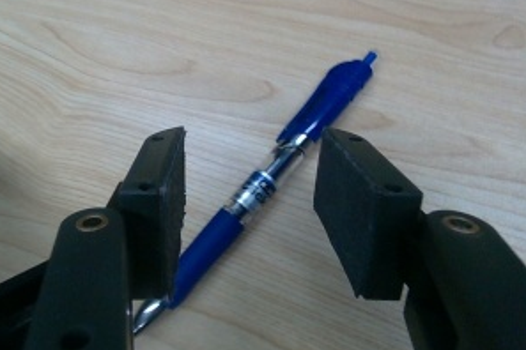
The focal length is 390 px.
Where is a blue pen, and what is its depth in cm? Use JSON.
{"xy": [346, 78], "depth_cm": 16.0}
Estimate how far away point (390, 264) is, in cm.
7.8
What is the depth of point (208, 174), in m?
0.160
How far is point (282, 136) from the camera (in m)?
0.155
